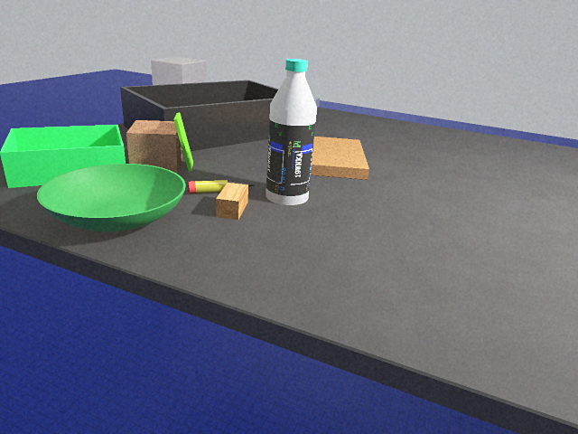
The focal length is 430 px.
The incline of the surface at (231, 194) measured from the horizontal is 0 degrees.
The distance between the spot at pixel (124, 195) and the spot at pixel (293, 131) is 263 millimeters.
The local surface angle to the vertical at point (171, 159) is 0 degrees.
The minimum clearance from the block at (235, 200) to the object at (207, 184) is 22 millimeters.
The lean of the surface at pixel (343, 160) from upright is 90 degrees.
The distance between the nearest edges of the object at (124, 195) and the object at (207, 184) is 34 millimeters.
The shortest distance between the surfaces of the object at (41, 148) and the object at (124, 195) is 47 millimeters.
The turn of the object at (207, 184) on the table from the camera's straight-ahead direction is 72 degrees.
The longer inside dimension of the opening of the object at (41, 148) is 160 millimeters.
